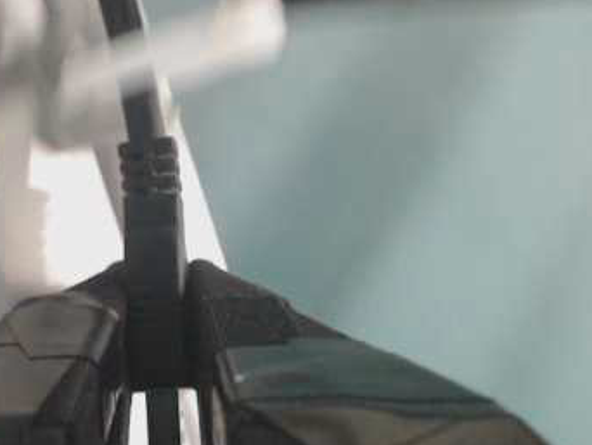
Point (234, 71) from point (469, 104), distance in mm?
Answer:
72 millimetres.
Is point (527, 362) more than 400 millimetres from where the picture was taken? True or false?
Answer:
False.
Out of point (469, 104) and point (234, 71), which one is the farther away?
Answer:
Point (469, 104).
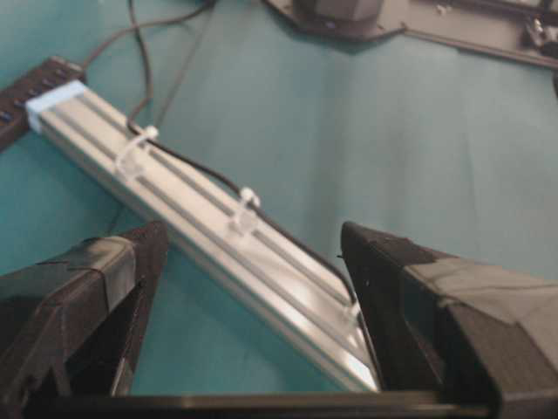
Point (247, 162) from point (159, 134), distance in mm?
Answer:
95 millimetres.
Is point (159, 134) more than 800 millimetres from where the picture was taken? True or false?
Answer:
False.
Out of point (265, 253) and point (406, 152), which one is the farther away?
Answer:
Point (406, 152).
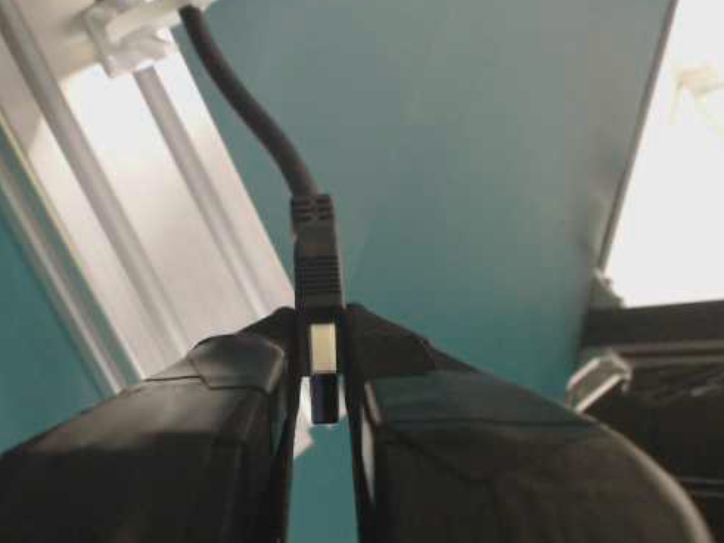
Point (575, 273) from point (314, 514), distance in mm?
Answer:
182 millimetres.
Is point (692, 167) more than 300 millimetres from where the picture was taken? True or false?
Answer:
True.
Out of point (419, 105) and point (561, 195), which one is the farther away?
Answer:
Point (561, 195).
